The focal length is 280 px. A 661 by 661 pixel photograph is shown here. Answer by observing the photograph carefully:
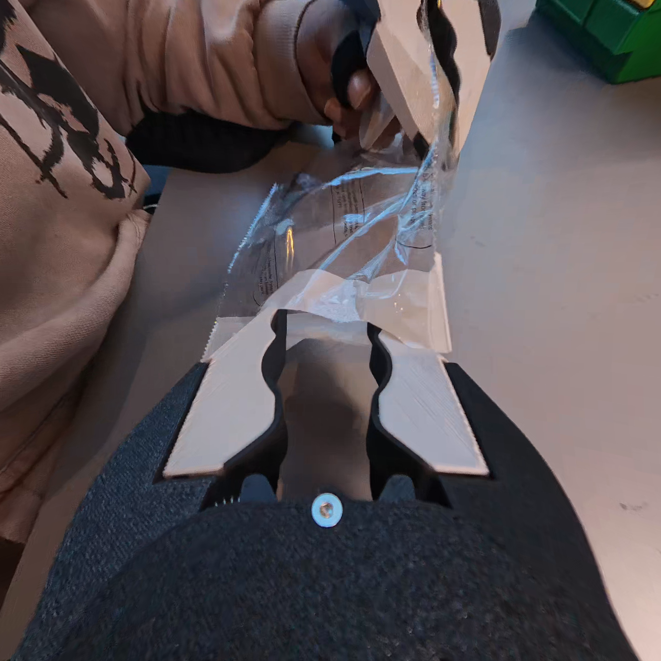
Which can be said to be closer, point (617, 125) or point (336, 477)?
point (336, 477)

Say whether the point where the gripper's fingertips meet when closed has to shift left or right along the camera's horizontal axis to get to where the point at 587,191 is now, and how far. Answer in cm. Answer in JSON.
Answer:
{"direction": "right", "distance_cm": 19.5}

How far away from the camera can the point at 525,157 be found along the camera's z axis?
235 mm

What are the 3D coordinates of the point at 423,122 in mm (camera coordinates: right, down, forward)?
(41, -91, 122)

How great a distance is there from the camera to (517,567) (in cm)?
4.5

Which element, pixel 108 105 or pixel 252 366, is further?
pixel 108 105

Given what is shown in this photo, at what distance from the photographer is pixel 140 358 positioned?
0.197 metres

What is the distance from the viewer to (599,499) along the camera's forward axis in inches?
5.21

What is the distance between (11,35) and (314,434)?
1.065 ft

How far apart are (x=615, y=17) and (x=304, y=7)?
0.859ft

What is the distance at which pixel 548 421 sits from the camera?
0.149 metres

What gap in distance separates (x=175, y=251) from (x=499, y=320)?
257mm

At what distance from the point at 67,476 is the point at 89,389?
0.178 feet

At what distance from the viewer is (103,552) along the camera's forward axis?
0.161 ft

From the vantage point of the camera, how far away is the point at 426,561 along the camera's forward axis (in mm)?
45

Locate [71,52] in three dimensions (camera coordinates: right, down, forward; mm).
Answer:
(-224, -241, 240)

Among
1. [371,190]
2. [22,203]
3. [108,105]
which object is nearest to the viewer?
[371,190]

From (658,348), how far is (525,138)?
0.200 m

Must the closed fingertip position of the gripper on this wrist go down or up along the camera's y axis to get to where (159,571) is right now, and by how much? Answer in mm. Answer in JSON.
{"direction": "down", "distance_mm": 53}

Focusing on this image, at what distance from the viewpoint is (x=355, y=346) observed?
181mm

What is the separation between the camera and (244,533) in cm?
4.8

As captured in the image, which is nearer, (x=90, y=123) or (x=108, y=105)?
(x=90, y=123)

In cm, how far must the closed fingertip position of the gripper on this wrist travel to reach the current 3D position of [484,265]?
12.0

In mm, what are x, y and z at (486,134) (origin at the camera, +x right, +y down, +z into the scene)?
(143, -179, 254)

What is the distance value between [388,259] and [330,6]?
0.186 metres

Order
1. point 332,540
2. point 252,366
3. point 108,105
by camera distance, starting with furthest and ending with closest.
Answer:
1. point 108,105
2. point 252,366
3. point 332,540

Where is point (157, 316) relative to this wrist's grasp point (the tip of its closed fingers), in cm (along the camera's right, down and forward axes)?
(-13.2, 0.4, 5.9)
